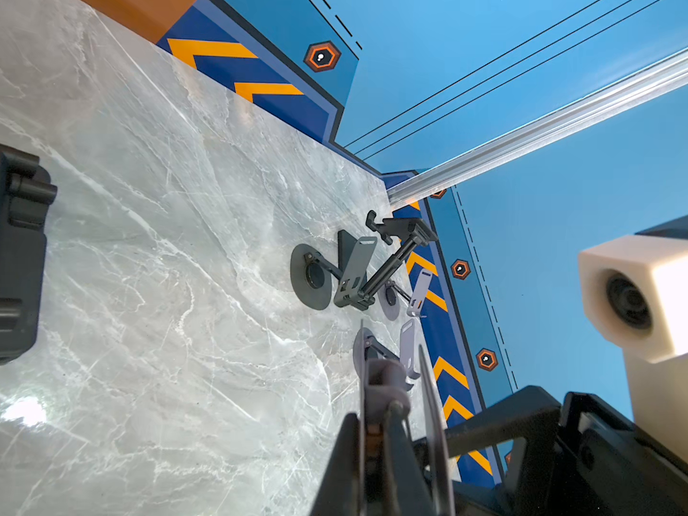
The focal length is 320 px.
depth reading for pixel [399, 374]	10.4 centimetres.
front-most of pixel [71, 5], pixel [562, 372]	Pixel [71, 5].
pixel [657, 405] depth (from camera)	11.1 centimetres.
